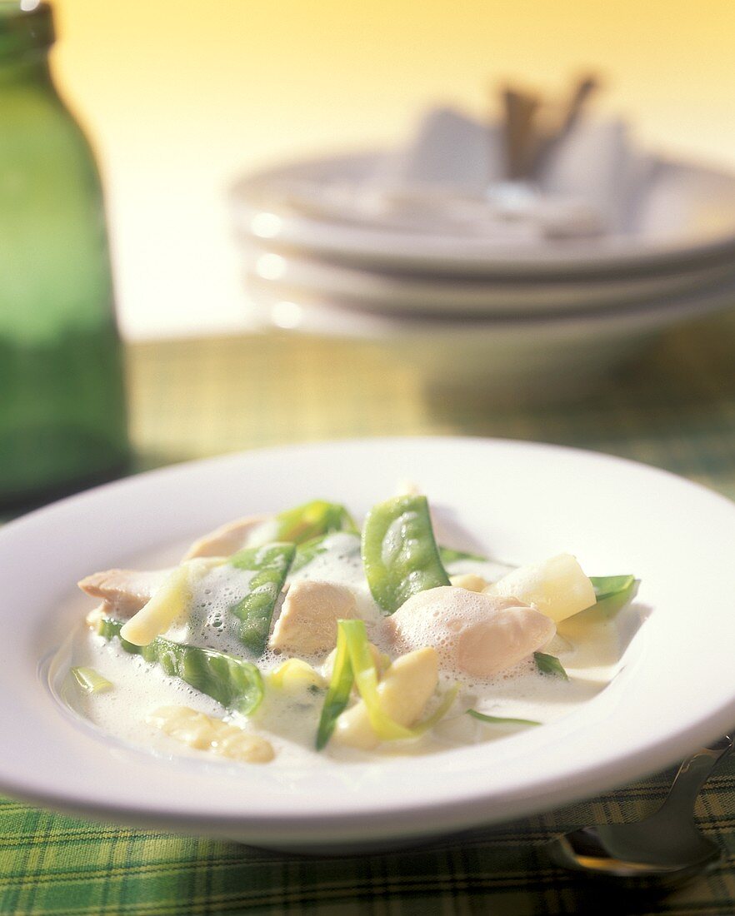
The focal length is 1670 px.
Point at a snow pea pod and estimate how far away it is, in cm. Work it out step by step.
Pixel: (198, 668)
Edges: (97, 625), (262, 695)
Span in the image = √((262 - 97)² + (695 - 625)²) = 179 px
Physical span ≈ 5.5 cm
Distance from the camera = focal length · physical span / span in the image = 1670 · 5.5 / 179 = 51.3 cm
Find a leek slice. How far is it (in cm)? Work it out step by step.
Pixel: (366, 684)
Edges: (334, 657), (415, 738)
Span in the image = √((415 - 334)² + (738 - 657)²) = 115 px
Physical span ≈ 3.4 cm
Distance from the camera = focal length · physical span / span in the image = 1670 · 3.4 / 115 = 49.4 cm
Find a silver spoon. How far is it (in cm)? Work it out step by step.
Pixel: (649, 835)
Edges: (576, 870), (732, 748)
Span in the image = √((732 - 576)² + (870 - 748)²) = 198 px
Physical span ≈ 5.7 cm
Distance from the camera = focal length · physical span / span in the image = 1670 · 5.7 / 198 = 48.1 cm
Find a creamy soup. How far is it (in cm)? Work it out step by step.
Pixel: (312, 639)
Edges: (65, 658), (615, 634)
Span in the image = √((615 - 65)² + (658 - 634)²) = 551 px
Physical span ≈ 17.2 cm
Distance from the camera = focal length · physical span / span in the image = 1670 · 17.2 / 551 = 52.1 cm
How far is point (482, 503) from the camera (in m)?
0.65
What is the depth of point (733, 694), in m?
0.46
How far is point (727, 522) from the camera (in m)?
0.57
